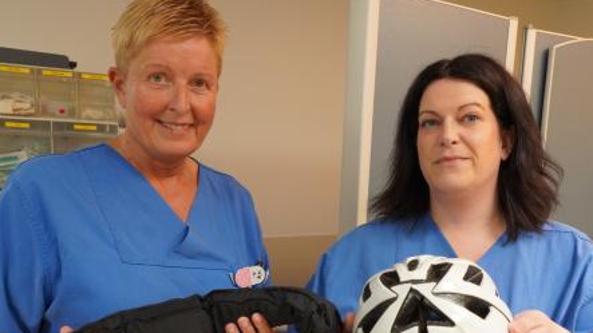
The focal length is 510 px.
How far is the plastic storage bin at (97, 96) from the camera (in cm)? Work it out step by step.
Edge pixels: (97, 73), (97, 120)
True span ≈ 20.8 cm
Span in the image = 120 − 73 = 47 px
Distance = focal length × true span ÷ span in the image = 510 × 20.8 ÷ 47 = 225.7 cm
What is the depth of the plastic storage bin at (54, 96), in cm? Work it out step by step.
Edge pixels: (57, 69), (57, 117)
True span ≈ 20.7 cm
Span in the image = 117 − 69 = 48 px
Distance = focal length × true span ÷ span in the image = 510 × 20.7 ÷ 48 = 219.9 cm
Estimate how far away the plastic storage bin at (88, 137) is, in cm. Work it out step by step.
Edge pixels: (52, 132), (116, 132)
True span ≈ 29.0 cm
Span in the image = 116 − 52 = 64 px
Distance = focal length × true span ÷ span in the image = 510 × 29.0 ÷ 64 = 231.1 cm
